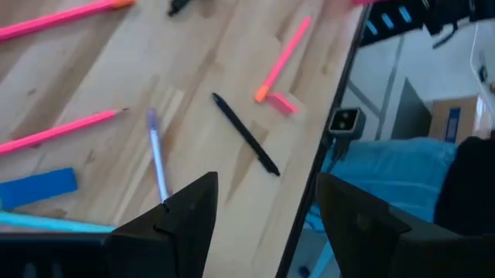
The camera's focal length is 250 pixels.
Input: If something struck the blue eraser on its right as seen in the photo, would the blue eraser move toward the middle or the edge of the frame?
(1) the middle
(2) the edge
Output: (2)
Input: To get the blue eraser more centred, should the arm rotate the camera a bit right?
(1) no
(2) yes
Output: (1)
